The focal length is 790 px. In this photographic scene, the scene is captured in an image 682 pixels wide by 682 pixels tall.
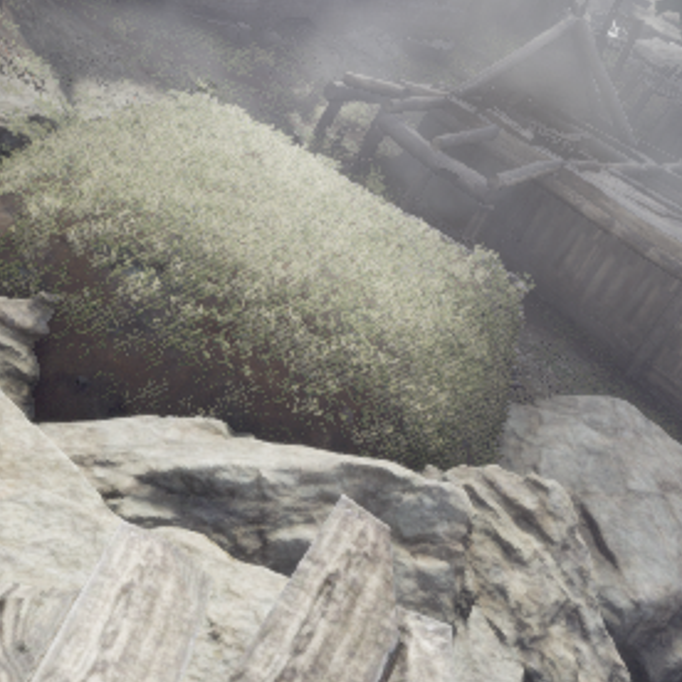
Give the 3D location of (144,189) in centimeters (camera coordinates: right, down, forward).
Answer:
(-325, -254, 1277)

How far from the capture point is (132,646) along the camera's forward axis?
2.99 m

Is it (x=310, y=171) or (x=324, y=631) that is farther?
(x=310, y=171)

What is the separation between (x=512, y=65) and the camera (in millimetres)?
24650

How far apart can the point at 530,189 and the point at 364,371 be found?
489 inches

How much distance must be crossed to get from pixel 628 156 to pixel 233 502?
21.7 meters

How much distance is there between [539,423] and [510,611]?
585cm

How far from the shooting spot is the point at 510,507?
11.8 metres

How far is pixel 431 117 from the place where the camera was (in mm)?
24155

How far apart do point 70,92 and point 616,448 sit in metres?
16.3

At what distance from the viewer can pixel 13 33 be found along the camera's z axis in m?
20.0

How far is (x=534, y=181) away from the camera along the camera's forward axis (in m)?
21.8

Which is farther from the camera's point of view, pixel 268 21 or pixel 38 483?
pixel 268 21

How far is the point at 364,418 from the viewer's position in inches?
451

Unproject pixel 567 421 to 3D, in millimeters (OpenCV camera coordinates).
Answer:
(4532, 1533, 16286)

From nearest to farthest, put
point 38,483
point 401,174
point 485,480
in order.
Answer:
point 38,483 → point 485,480 → point 401,174

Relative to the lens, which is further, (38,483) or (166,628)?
(38,483)

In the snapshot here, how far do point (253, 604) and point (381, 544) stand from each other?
431cm

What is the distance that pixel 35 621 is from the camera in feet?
9.65

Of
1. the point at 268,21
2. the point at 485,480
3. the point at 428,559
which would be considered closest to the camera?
the point at 428,559

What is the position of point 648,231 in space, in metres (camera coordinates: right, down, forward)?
(7.69, -2.83, 19.81)

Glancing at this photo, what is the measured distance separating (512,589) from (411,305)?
175 inches

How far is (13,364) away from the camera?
10.6 metres
